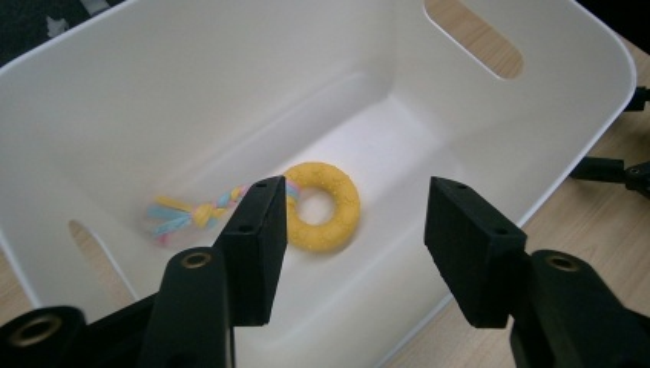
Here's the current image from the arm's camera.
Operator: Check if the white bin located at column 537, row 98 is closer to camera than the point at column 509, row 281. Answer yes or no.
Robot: no
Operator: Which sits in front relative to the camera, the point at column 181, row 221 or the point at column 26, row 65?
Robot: the point at column 26, row 65
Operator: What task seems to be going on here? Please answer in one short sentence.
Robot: A gripper seems to be reaching for a yellow ring with a colourful rope attached, inside a white bin.
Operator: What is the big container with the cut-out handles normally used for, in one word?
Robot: Storage
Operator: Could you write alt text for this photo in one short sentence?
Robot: Two black gripper jaws hover over a white bin holding a yellow ring with a pastel knotted rope.
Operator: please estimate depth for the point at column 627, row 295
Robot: 27.5 centimetres
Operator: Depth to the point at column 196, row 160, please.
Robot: 26.3 centimetres
